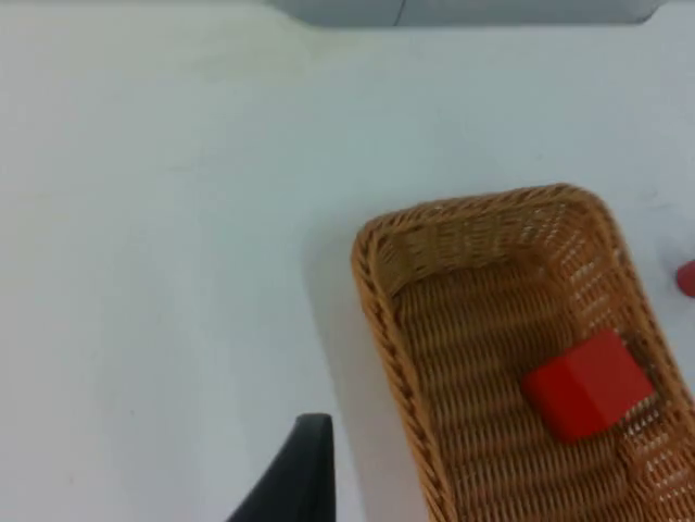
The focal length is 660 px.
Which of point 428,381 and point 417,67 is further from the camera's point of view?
point 417,67

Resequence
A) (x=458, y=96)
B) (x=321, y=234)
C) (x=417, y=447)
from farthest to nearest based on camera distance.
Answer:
1. (x=458, y=96)
2. (x=321, y=234)
3. (x=417, y=447)

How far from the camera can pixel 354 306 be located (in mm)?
485

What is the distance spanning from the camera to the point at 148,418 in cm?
41.5

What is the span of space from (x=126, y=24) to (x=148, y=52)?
0.112 feet

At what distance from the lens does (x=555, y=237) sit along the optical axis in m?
0.508

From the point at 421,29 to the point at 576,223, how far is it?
266 millimetres

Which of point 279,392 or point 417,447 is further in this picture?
point 279,392

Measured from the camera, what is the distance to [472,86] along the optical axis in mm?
621

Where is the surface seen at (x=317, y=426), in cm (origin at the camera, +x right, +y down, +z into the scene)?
(-0.7, 3.2, 14.1)

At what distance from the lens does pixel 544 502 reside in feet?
1.436

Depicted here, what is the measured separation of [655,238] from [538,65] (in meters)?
0.204

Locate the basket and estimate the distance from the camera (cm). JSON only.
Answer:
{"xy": [380, 283], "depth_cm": 45.4}

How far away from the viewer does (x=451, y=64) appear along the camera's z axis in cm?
62.8

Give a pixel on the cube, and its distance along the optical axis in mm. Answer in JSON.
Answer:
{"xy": [586, 383], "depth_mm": 423}

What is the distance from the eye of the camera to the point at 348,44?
23.95 inches

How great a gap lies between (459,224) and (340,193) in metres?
0.103

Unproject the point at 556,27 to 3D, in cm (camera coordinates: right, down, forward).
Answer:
(21.1, -25.2, 69.2)

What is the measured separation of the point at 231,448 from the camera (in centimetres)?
41.8
